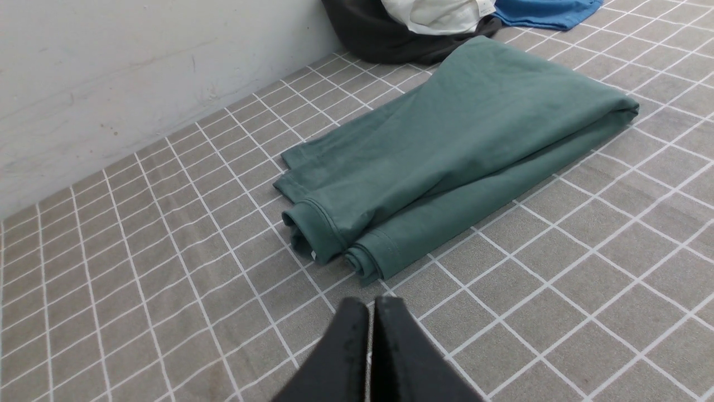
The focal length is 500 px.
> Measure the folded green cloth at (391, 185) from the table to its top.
52 mm
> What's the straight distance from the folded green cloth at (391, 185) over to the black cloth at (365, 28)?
330 mm
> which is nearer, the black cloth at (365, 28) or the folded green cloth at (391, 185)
The folded green cloth
